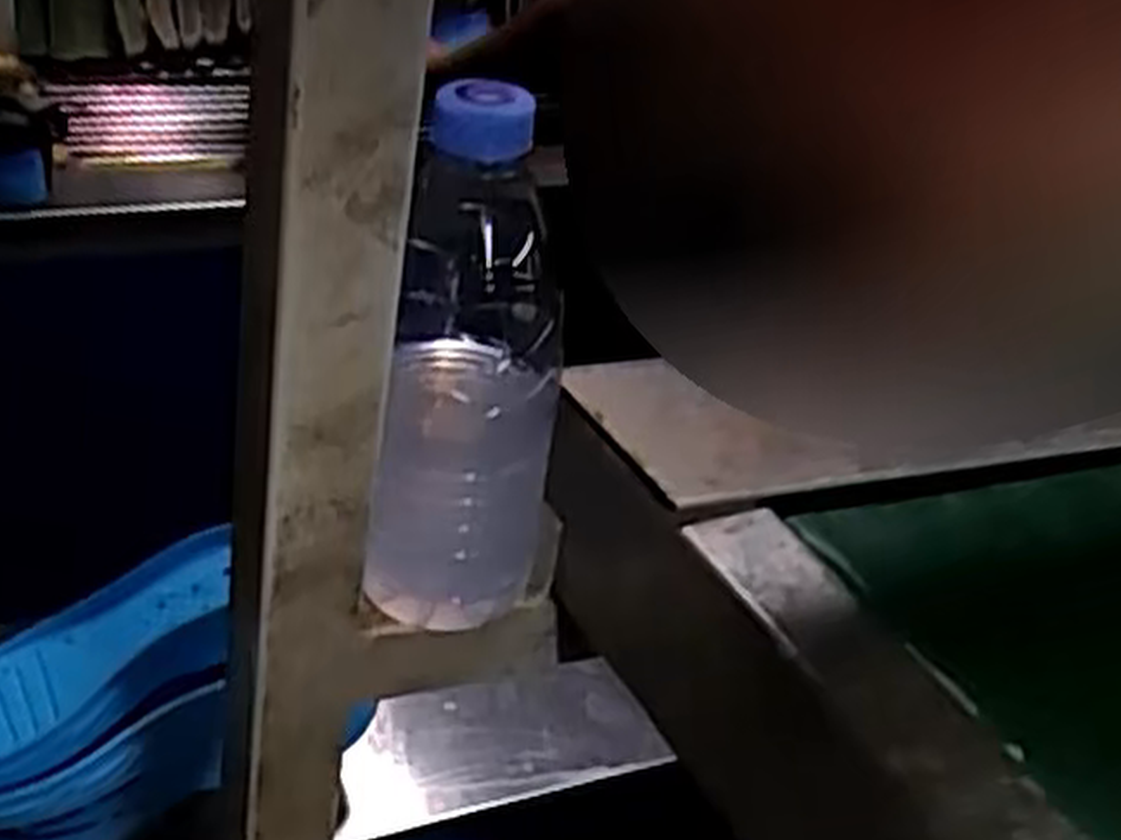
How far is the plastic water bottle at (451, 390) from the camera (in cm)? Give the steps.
Endpoints: (513, 83), (440, 629)
Physical size ≈ 19.3 cm
Apparent size = √((513 − 440)² + (629 − 83)²) = 551 px
Focal length ≈ 1320 px
Depth = focal length × physical size ÷ apparent size = 1320 × 19.3 ÷ 551 = 46.2 cm
